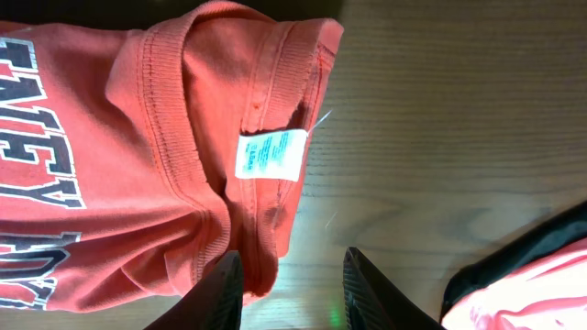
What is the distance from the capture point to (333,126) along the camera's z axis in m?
0.200

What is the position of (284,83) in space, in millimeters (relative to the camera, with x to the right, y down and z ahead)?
(-3, -36, 133)

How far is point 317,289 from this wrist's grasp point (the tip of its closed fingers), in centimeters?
21.1

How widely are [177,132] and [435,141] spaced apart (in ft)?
0.566

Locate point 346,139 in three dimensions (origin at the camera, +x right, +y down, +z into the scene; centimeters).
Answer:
(3.8, -1.7, 20.6)

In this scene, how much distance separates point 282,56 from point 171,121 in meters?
0.062

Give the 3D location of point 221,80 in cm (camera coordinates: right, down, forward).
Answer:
(-3.2, -3.8, 13.5)

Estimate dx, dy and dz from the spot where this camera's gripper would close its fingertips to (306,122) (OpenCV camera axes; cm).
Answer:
(0.8, -5.4, 4.7)

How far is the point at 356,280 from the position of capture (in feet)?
0.251

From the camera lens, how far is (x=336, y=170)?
8.60 inches

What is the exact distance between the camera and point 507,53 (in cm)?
18.4

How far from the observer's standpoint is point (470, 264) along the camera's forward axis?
0.933 feet

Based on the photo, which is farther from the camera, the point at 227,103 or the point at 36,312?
the point at 36,312

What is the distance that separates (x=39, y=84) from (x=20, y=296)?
5.71 inches

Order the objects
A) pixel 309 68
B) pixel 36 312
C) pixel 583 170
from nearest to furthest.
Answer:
pixel 309 68 < pixel 583 170 < pixel 36 312

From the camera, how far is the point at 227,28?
13.4 cm

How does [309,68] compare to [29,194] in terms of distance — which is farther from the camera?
[29,194]

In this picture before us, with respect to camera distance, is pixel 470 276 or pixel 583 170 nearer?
pixel 583 170

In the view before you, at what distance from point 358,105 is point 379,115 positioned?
0.017m

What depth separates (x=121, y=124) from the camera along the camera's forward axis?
15.0 cm

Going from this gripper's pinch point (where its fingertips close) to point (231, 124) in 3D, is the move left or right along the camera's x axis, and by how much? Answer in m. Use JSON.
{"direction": "left", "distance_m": 0.029}

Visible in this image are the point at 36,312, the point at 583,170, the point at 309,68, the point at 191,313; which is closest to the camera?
the point at 191,313

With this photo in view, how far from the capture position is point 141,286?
0.187m

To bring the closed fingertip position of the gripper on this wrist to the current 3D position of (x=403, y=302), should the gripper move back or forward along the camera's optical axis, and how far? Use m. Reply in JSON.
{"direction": "back", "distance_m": 0.033}

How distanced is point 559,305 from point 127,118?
1.421 feet

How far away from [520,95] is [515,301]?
0.228m

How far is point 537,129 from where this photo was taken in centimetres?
21.4
